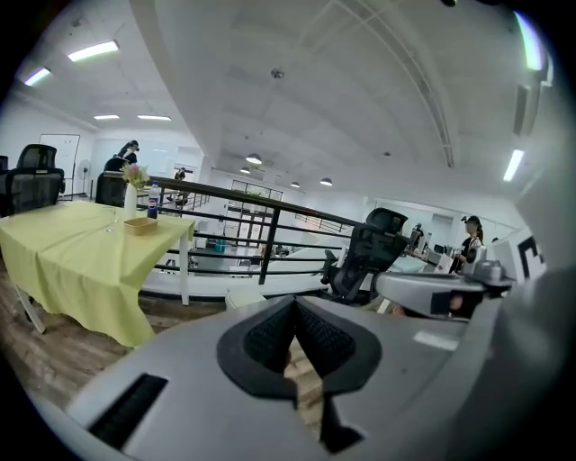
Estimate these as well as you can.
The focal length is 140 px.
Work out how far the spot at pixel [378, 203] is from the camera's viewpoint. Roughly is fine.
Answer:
520 centimeters
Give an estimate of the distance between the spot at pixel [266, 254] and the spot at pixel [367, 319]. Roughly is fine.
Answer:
132 centimeters
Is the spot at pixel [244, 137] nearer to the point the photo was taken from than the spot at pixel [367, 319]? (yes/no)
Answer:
no
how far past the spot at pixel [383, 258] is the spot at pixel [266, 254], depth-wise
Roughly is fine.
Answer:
35 centimeters
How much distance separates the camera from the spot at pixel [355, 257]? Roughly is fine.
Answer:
103 centimeters
